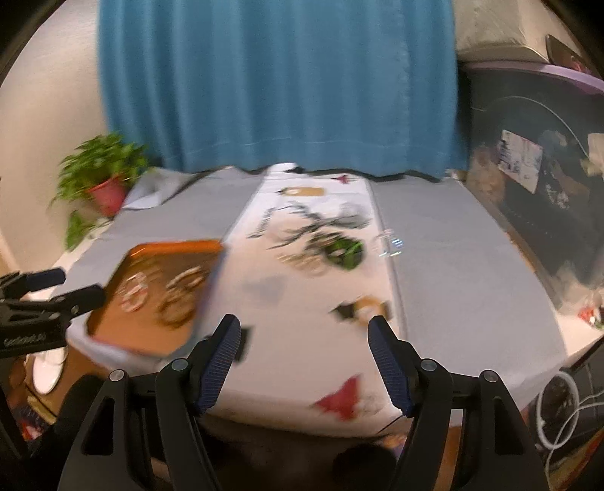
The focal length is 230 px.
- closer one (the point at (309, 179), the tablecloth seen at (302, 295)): the tablecloth seen at (302, 295)
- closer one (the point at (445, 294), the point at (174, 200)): the point at (445, 294)
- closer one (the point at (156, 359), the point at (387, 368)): the point at (387, 368)
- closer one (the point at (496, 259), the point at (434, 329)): the point at (434, 329)
